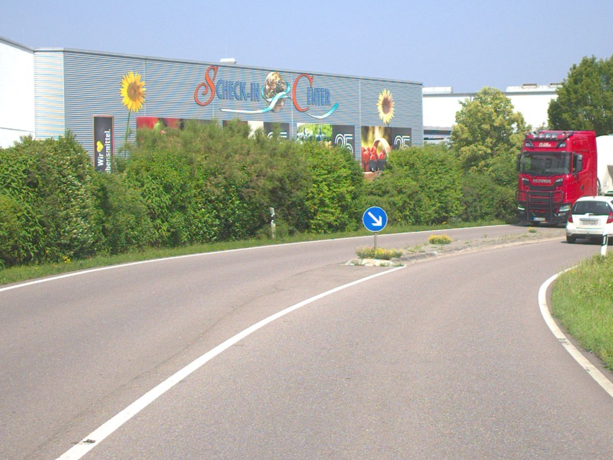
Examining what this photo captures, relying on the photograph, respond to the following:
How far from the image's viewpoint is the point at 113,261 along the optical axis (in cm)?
3083

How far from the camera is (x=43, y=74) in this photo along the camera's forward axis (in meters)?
55.5

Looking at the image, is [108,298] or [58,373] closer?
[58,373]

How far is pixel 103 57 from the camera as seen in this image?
57.4 metres

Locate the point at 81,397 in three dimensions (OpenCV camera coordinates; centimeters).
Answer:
(-174, 129, 1136)

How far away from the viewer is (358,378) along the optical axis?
12999 mm

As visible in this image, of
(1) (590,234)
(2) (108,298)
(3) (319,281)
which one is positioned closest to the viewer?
(2) (108,298)

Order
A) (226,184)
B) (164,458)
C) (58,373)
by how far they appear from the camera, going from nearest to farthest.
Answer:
1. (164,458)
2. (58,373)
3. (226,184)

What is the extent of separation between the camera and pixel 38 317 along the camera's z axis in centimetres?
1859

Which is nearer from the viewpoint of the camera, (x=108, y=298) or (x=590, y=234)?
(x=108, y=298)

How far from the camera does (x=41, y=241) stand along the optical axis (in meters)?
29.1

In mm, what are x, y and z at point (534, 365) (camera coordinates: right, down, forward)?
(2270, 1345, 14586)

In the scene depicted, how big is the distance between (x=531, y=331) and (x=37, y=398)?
8995mm

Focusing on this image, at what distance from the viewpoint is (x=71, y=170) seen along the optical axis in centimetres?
3090

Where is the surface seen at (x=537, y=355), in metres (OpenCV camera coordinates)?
(2.47, 1.33, 15.59)

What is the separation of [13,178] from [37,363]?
1598 cm

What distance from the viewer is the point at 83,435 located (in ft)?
31.3

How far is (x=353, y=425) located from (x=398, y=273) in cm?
2109

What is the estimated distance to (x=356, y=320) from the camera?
1941 centimetres

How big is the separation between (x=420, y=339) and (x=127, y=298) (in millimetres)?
6391

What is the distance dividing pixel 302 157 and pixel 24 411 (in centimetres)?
3553

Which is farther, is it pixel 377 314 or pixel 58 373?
pixel 377 314

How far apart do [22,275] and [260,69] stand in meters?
42.1
